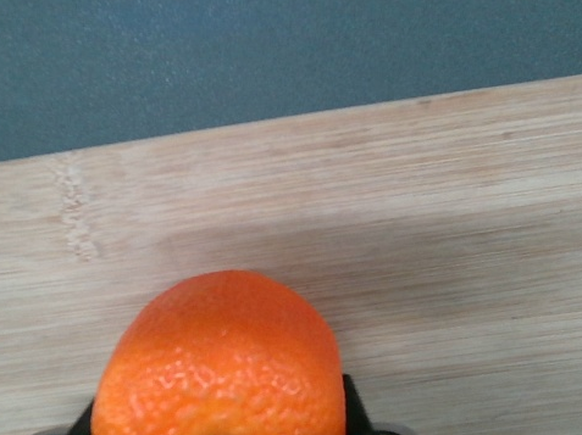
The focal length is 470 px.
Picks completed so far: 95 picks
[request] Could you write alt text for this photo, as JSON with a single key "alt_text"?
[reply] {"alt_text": "A bright orange citrus fruit seen from above over a light wooden board beside a dark blue-grey surface"}
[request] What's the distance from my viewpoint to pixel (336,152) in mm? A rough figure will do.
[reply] 145 mm
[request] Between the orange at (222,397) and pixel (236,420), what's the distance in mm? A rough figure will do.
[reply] 6 mm
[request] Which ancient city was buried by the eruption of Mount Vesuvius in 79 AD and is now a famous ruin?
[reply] Pompeii
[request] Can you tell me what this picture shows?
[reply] A close-up view looks down on a shiny orange citrus fruit over a pale wooden board, with a dark blue-grey surface beyond it.
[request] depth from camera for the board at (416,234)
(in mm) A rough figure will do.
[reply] 149 mm
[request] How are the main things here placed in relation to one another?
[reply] The orange fruit is over the pale wooden board, which lies next to a dark blue-grey surface.
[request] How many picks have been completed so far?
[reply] 95 picks have been completed so far.
